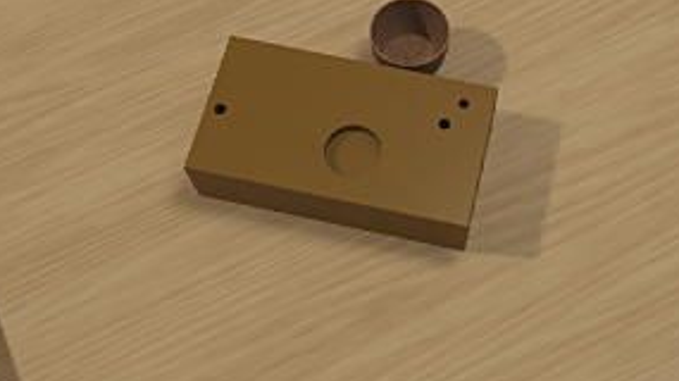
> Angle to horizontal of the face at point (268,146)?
0 deg
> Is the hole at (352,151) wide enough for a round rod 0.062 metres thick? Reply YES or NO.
NO
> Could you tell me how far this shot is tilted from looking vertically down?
23 deg
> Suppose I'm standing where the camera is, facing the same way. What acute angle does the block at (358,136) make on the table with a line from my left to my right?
15 deg
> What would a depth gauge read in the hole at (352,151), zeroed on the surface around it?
0.006 metres
